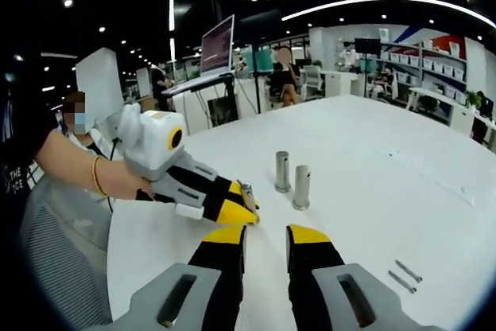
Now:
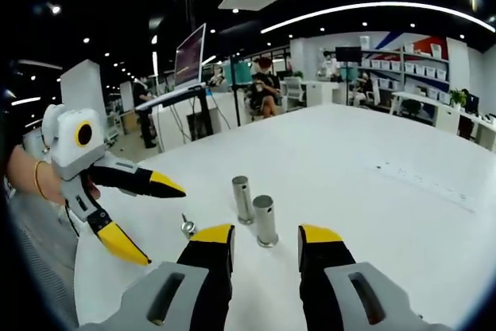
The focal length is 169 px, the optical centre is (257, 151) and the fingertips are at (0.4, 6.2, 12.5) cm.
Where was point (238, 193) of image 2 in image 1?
[280, 165]
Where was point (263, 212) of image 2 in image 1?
[303, 177]
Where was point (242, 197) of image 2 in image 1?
[282, 168]
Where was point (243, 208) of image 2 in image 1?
[282, 178]
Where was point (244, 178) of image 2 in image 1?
[285, 153]
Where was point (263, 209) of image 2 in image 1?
[303, 174]
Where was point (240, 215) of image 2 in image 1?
[278, 183]
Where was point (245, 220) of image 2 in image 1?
[281, 188]
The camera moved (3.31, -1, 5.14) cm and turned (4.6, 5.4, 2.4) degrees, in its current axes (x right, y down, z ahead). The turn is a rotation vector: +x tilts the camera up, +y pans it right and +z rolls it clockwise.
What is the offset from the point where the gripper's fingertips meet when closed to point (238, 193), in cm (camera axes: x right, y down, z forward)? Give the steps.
Same point in image 1: (280, 165)
Lens distortion: small
With the camera's turn undone = (280, 165) rotated by (-4.6, -5.4, -2.4) degrees = (265, 178)
Parallax in x = 265 - 238 = 27 px
Pixels from centre = 265 - 257 = 8 px
Depth = (focal length × move right - pixels from centre × move ahead) / parallax = (169 × 3.31 - 8 × 5.14) / 27 = (559.39 - 41.12) / 27 = 518.27 / 27 = 19.2 cm
Right of the camera ≈ -2.2 cm
Down from the camera ≈ 5.0 cm
From the fingertips = (right, down, depth) - fingertips = (-2.2, 5.0, 19.2) - (0.4, 6.2, 12.5) = (-2.6, -1.2, 6.7) cm
Between the fingers? no
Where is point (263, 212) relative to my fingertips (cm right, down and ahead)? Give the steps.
Same point in image 1: (303, 177)
Lens distortion: too large to triangulate
Depth ≈ 14.7 cm
Right of the camera ≈ 0.5 cm
Down from the camera ≈ 5.6 cm
From the fingertips = (right, down, depth) - fingertips = (0.5, 5.6, 14.7) - (0.4, 6.2, 12.5) = (0.1, -0.6, 2.2) cm
Between the fingers? no
